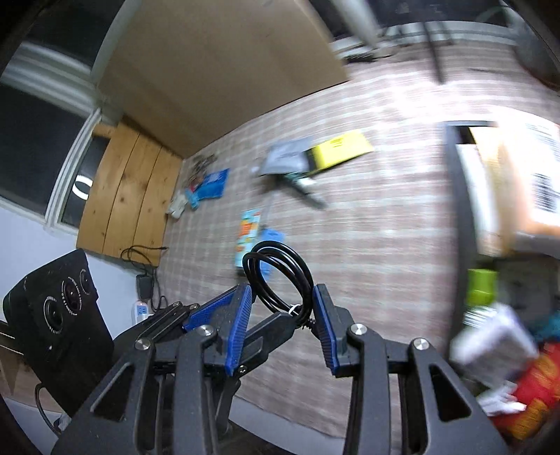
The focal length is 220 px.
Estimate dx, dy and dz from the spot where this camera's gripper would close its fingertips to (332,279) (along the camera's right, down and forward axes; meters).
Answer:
(0.062, 0.019, 0.118)

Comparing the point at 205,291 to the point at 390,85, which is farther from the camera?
the point at 205,291

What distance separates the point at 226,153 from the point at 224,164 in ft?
0.100

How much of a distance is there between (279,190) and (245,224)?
0.260ft

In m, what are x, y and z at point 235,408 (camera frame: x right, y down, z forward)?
(-0.073, 0.287, 0.260)

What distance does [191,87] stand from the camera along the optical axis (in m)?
0.373

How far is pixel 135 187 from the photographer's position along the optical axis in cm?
51.5

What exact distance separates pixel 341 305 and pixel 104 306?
639 mm

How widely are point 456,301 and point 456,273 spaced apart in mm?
29

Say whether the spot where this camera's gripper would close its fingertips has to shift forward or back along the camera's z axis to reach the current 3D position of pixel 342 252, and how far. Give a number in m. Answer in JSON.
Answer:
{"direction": "forward", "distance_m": 0.120}

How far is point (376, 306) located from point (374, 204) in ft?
0.391

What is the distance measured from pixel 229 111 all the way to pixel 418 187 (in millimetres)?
430

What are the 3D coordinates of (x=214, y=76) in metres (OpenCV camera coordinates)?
(-0.138, -0.331, 0.346)

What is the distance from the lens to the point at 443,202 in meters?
0.186

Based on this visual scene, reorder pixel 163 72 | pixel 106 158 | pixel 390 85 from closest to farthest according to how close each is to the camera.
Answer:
pixel 390 85 → pixel 163 72 → pixel 106 158

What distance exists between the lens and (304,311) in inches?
4.86

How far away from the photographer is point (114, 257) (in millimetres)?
492

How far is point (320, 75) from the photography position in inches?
12.62

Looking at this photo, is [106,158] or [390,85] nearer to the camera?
[390,85]

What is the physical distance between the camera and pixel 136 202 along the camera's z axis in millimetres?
514

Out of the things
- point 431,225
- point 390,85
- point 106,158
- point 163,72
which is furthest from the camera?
point 106,158

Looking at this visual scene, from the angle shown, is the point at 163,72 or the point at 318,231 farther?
the point at 163,72

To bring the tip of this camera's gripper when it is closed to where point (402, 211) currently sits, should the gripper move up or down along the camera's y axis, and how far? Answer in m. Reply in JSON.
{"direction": "up", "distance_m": 0.061}

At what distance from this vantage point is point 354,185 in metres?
0.262

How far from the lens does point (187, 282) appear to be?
428mm

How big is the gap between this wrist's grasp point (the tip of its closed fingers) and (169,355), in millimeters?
79

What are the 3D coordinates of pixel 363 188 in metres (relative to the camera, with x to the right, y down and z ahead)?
(0.105, -0.057, 0.253)
